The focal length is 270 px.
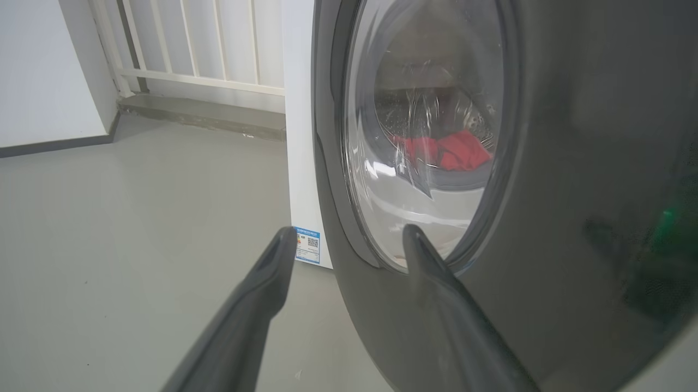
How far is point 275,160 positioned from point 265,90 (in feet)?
1.161

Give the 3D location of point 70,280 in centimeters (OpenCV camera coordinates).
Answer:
(-67.6, 21.9, 62.5)

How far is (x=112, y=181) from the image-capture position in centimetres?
98.5

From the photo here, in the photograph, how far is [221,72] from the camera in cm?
124.8

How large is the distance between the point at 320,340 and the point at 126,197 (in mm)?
840

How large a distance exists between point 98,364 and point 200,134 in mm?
1075

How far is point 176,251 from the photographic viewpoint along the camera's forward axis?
28.78 inches

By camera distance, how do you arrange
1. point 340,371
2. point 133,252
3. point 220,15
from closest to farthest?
point 340,371 → point 133,252 → point 220,15

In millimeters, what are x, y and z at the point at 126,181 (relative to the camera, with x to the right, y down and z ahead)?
(-834, -36, 991)

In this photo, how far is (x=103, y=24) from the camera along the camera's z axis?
116.2 centimetres

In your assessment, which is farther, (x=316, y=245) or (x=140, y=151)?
(x=140, y=151)

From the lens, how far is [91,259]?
0.681 meters

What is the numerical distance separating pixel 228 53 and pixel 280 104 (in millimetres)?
316

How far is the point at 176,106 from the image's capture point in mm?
1381

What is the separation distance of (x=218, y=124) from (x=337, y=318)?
112.3 centimetres

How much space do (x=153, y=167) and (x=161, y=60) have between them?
1.913 feet

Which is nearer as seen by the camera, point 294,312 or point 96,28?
point 294,312

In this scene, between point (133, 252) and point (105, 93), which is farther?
point (105, 93)

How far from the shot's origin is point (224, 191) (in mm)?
965

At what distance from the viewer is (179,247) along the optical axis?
0.745m

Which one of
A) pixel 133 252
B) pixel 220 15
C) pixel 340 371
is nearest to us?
pixel 340 371

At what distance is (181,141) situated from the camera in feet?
4.232

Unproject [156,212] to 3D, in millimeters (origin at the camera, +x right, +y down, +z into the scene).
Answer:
(-618, 72, 857)
